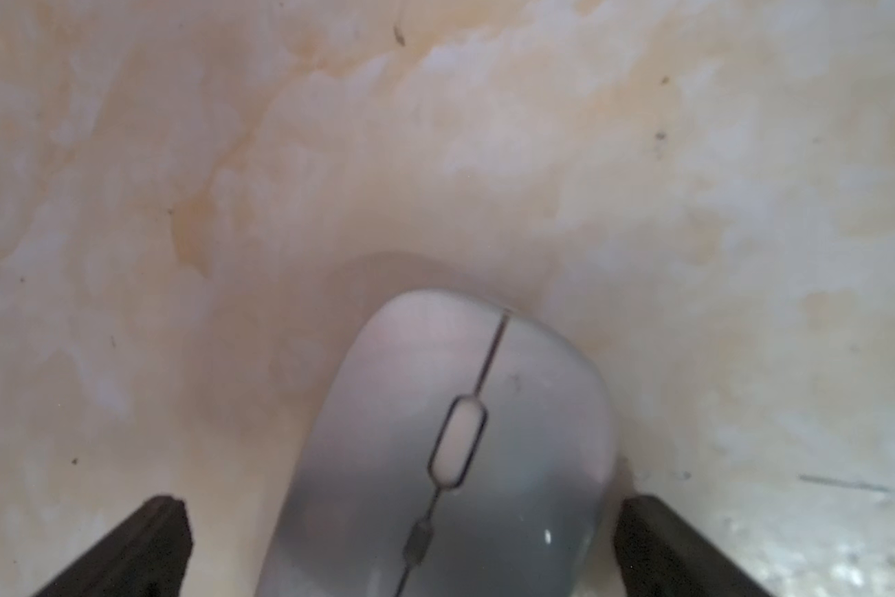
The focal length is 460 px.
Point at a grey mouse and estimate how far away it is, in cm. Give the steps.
Location: (446, 498)
Edge pixels: (296, 466), (580, 564)
Size in the image = sqrt((580 - 296)^2 + (564 - 466)^2) = 300 px
True size ≈ 5.8 cm
Depth = focal length * true size / size in the image = 460 * 5.8 / 300 = 8.9 cm
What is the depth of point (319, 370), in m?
0.114
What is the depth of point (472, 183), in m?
0.101
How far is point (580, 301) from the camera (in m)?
0.097
